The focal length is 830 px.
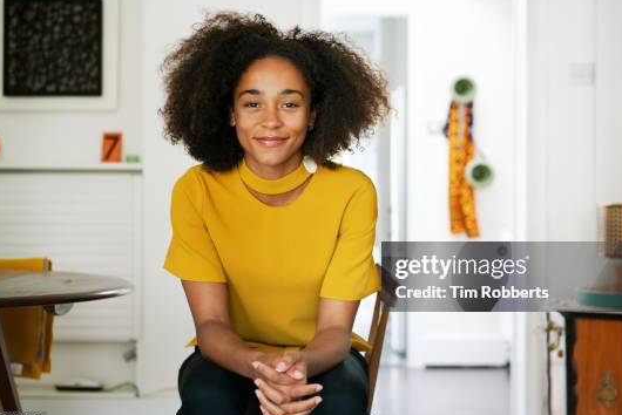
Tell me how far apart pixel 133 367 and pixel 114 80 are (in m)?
1.39

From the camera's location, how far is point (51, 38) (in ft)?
13.2

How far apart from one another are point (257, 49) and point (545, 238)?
1.88m

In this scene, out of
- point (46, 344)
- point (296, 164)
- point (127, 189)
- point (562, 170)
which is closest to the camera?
point (296, 164)

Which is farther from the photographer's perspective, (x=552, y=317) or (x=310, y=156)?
(x=552, y=317)

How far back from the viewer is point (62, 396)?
149 inches

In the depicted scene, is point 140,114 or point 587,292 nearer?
point 587,292

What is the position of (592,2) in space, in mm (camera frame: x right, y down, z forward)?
(1105, -805, 3256)

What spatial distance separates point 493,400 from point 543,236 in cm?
118

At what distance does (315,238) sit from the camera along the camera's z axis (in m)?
1.74

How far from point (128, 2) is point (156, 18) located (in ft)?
1.64

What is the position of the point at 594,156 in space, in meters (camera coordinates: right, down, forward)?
(1.12, -0.20, 3.27)

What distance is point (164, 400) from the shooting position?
12.1 feet

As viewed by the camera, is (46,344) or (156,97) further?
(156,97)

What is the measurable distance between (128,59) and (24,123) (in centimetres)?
60

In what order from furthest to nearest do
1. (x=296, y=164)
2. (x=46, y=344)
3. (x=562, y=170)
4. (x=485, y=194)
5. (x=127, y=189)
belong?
1. (x=485, y=194)
2. (x=127, y=189)
3. (x=562, y=170)
4. (x=46, y=344)
5. (x=296, y=164)

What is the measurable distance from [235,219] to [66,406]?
7.43 feet

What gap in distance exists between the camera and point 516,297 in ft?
11.4

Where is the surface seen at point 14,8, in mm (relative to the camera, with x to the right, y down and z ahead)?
(-1430, -960, 4014)

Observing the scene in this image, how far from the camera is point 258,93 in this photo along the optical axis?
173cm

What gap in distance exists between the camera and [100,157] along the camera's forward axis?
13.4ft

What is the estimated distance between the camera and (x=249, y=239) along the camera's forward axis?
1741 millimetres

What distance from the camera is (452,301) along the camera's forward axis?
5.38 meters
